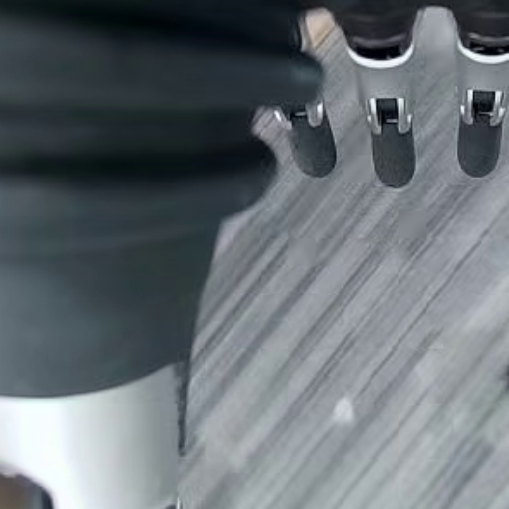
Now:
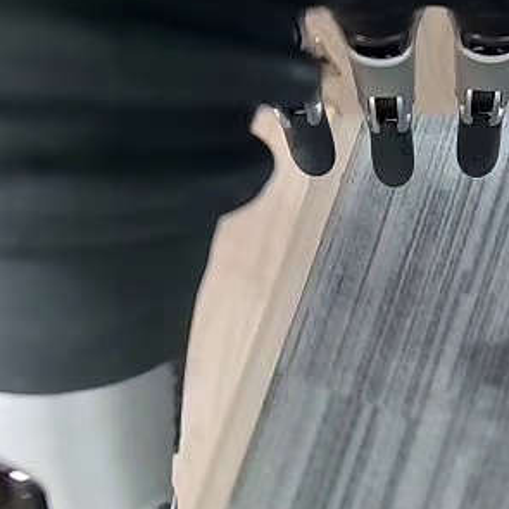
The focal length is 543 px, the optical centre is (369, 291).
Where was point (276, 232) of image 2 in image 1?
hidden
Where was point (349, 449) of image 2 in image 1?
[244, 269]
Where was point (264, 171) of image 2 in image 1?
on the gripper
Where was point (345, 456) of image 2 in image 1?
[239, 274]
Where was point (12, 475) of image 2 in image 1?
on the gripper
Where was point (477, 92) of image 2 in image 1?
on the gripper
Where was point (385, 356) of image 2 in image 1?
[309, 195]
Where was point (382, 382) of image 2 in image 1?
[297, 218]
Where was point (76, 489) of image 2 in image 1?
on the gripper
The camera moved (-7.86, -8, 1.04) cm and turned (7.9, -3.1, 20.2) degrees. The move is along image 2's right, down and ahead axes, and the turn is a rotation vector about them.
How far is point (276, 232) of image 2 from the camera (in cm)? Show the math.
In image 1: hidden, so can't triangulate
Depth ≈ 66.8 cm
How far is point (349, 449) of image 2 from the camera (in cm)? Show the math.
In image 1: (244, 269)
Lens distortion: small
Corrected for the turn = (244, 269) rotated by (-7.9, 3.1, -20.2) degrees = (286, 382)
Parallax in y = 382 - 449 = -67 px
Pixels from centre = 382 - 291 = 91 px
Depth = (focal length * move down - pixels from centre * move ahead) / parallax = (543 * (-8) - 91 * 1.04) / (-67) = (-4344 - 94.64) / (-67) = -4438.64 / (-67) = 66.2 cm
